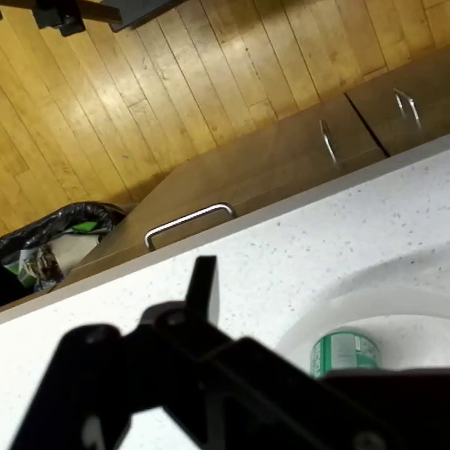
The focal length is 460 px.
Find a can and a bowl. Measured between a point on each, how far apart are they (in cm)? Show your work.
Can: at (345, 352), depth: about 34.8 cm
Bowl: at (407, 302), depth: about 35.4 cm
Difference in the image plane: about 6.2 cm
Depth difference = 35.4 - 34.8 = 0.6 cm
Distance = sqrt(difference in the image plane^2 + depth difference^2) = sqrt(6.2^2 + 0.6^2) = 6.2 cm
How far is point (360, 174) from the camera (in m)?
0.34
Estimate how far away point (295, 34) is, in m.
1.09
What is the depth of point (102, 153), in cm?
123.1
